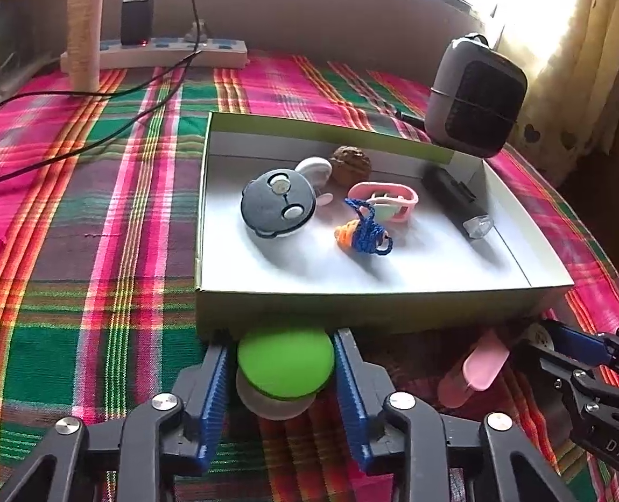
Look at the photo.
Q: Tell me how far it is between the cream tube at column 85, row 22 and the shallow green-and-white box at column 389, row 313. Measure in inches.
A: 14.0
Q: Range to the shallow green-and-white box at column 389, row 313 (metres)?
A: 0.138
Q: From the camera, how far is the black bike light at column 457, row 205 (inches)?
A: 9.2
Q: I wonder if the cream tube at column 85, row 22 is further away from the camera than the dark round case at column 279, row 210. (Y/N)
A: Y.
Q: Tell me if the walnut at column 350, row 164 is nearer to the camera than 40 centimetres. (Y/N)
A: Y.
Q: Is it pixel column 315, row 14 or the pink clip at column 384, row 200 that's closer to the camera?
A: pink clip at column 384, row 200
